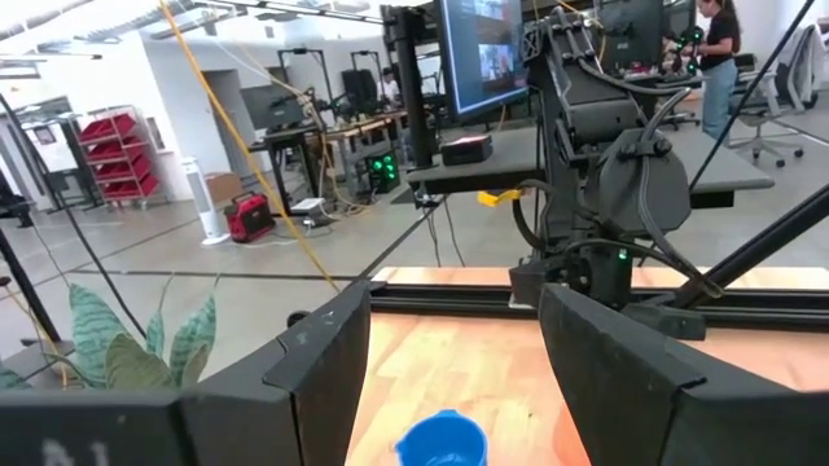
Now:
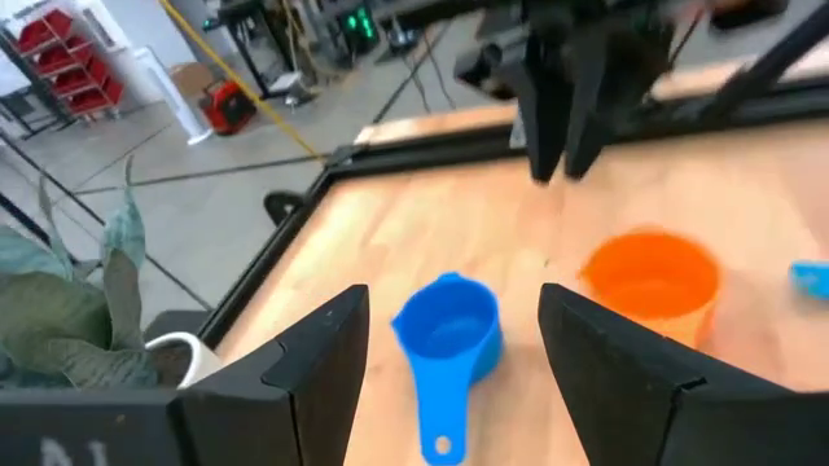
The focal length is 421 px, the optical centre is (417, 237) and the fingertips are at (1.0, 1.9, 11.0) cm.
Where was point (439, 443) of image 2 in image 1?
out of view
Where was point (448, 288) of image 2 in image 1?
[446, 423]
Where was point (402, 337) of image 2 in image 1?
[403, 461]
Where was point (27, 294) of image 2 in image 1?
[139, 368]
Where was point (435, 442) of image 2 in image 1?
out of view
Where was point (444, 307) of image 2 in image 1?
[442, 441]
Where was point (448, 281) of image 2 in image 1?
[447, 417]
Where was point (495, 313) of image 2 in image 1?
[484, 452]
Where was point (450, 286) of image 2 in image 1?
[448, 422]
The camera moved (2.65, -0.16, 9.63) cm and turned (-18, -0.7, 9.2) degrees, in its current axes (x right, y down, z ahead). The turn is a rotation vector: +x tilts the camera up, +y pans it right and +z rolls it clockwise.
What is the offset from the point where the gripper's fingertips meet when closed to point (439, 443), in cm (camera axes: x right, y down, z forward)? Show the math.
In image 1: out of view, so can't triangulate
Estimated depth ≈ 26.7 cm
Right of the camera = (x - centre x) × depth / focal length = (439 - 417) × 26.7 / 421 = 1.4 cm
Down from the camera = (y - centre y) × depth / focal length = (443 - 237) × 26.7 / 421 = 13.1 cm
Offset = (right, down, depth) - fingertips = (1.4, 13.1, 26.7) - (1.0, 1.9, 11.0) = (0.4, 11.2, 15.7) cm
Is that point where the fingertips would close? no
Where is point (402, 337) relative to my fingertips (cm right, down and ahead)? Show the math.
In image 1: (403, 461)
Lens distortion: small
Without the rotation = (403, 461) rotated by (18, 0.7, -9.2) degrees = (432, 311)
Shift in x = 432 - 402 = 30 px
Pixels from centre = 432 - 417 = 15 px
Depth = (focal length × move right - pixels from centre × move ahead) / shift = (421 × 2.65 - 15 × 9.63) / 30 = (1115.65 - 144.45) / 30 = 971.2 / 30 = 32.4 cm
Right of the camera = (x - centre x) × depth / focal length = (402 - 417) × 32.4 / 421 = -1.2 cm
Down from the camera = (y - centre y) × depth / focal length = (337 - 237) × 32.4 / 421 = 7.7 cm
Offset = (right, down, depth) - fingertips = (-1.2, 7.7, 32.4) - (1.0, 1.9, 11.0) = (-2.2, 5.8, 21.4) cm
Is that point where the fingertips would close? no
